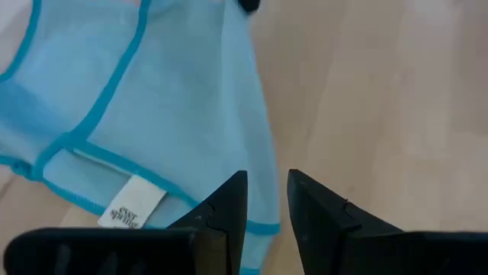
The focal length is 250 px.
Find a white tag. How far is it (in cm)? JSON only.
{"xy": [133, 205], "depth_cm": 16.3}
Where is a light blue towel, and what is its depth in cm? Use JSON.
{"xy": [131, 94], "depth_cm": 19.4}
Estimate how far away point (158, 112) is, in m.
0.188
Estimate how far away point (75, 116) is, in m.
0.188
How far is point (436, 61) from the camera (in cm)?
20.3
